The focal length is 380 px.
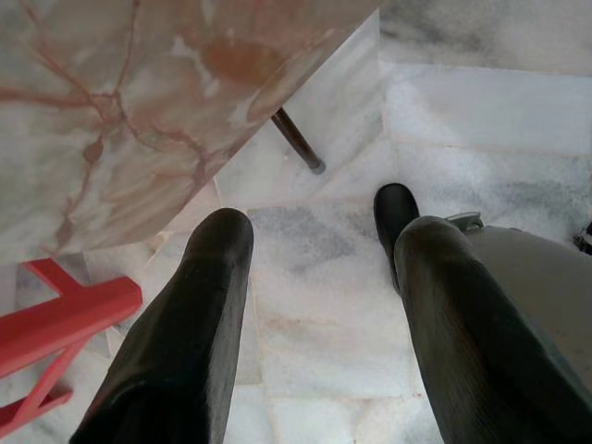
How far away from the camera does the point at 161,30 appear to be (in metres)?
0.194

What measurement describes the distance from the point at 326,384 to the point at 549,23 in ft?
2.296

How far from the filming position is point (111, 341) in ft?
2.578

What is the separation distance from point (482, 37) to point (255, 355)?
0.673 m

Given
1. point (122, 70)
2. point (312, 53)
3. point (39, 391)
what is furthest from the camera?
point (39, 391)

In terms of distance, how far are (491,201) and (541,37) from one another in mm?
258

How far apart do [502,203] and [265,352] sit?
495 mm

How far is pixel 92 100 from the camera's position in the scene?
0.199 metres

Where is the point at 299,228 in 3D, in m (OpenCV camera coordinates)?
(0.000, 0.008, 0.671)

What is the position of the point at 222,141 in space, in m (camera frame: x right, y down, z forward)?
(-0.074, -0.078, 0.362)

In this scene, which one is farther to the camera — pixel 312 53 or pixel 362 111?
pixel 362 111

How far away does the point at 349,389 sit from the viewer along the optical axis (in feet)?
2.274

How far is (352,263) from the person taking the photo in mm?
661

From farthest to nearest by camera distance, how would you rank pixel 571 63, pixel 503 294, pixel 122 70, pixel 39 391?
pixel 39 391 > pixel 571 63 > pixel 122 70 > pixel 503 294

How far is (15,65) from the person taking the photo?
0.505 feet

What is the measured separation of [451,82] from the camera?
23.60 inches

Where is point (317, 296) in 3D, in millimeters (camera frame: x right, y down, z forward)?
(34, 132, 681)

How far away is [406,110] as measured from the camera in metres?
0.616

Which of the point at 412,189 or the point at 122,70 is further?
the point at 412,189

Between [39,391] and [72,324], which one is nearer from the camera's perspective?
[72,324]

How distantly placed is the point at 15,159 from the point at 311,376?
62.6cm

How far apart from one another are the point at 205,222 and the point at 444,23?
63.4 centimetres

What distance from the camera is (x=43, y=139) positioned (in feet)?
0.644
